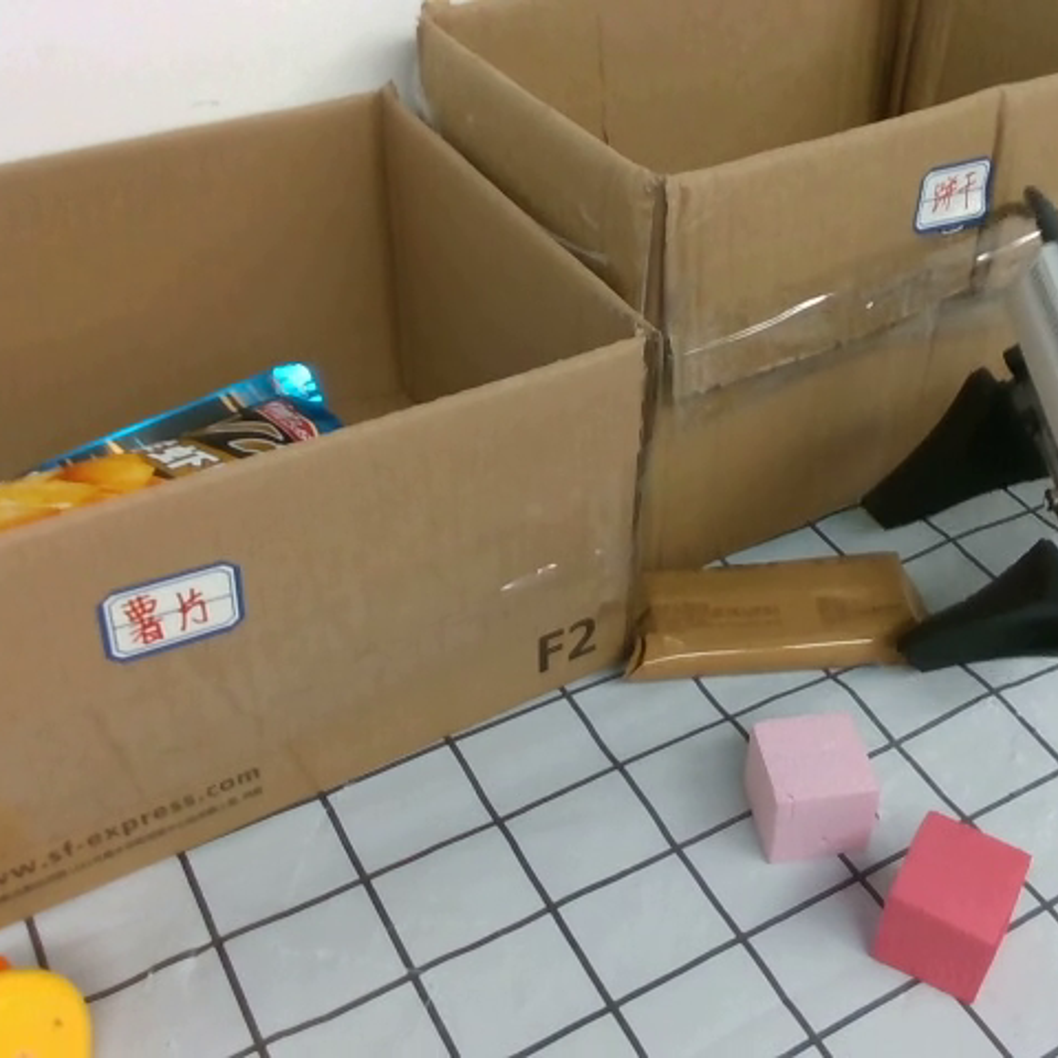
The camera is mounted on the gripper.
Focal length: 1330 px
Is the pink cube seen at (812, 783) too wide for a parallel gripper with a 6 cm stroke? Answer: Nope.
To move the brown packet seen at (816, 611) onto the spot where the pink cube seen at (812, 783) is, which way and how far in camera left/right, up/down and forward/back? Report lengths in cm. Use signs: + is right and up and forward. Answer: [-1.2, -5.2, -9.1]
